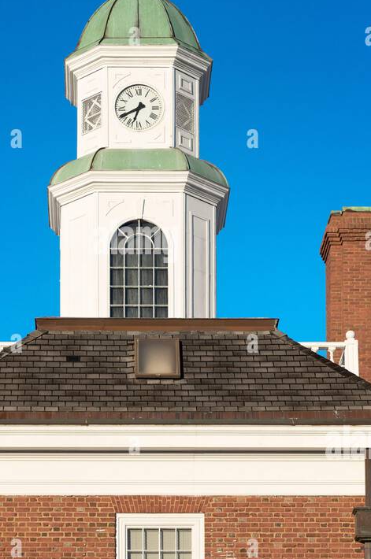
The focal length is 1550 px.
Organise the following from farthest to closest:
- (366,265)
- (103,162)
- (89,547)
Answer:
(366,265) → (103,162) → (89,547)

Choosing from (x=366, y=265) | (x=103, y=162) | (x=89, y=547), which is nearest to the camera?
(x=89, y=547)

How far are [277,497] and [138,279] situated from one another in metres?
9.80

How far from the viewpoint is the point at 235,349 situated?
22520mm

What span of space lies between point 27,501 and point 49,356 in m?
2.66

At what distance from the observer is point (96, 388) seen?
2113cm

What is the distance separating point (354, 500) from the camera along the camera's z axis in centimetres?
2032

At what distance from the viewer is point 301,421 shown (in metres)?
20.2

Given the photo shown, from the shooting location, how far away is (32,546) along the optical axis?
2003cm

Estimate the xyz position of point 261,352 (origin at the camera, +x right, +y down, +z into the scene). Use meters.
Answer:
(1.09, 1.05, 22.45)

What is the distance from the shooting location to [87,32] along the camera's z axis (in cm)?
3101

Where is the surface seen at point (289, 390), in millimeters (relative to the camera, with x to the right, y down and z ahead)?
(1420, 1512, 21229)

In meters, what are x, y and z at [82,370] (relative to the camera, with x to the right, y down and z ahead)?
(-1.45, 1.28, 21.68)

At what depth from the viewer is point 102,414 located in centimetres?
2023

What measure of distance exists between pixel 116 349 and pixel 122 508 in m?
3.00

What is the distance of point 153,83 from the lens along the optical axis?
30338mm

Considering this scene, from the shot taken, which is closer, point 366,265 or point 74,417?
point 74,417

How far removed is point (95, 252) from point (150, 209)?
1.33 m

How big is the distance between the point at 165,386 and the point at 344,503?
2.92m

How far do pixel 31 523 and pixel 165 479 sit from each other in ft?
6.02

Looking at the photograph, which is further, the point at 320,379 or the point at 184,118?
the point at 184,118

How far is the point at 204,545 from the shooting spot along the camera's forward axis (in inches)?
792

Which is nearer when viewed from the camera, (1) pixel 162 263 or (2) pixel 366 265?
(1) pixel 162 263
